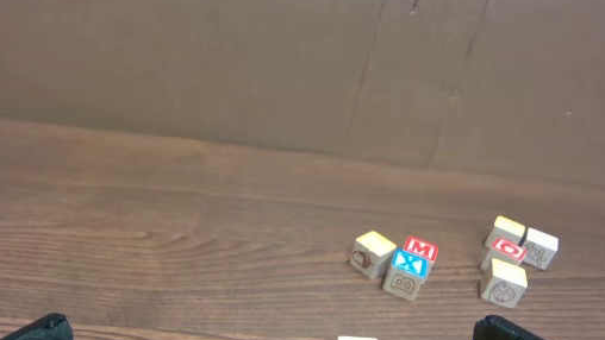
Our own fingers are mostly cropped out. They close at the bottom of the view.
| forward reach from the gripper tips to the pale block @ 374,246 | 240 millimeters |
| lateral move to align with the pale block @ 374,246 | 101 millimeters to the right |
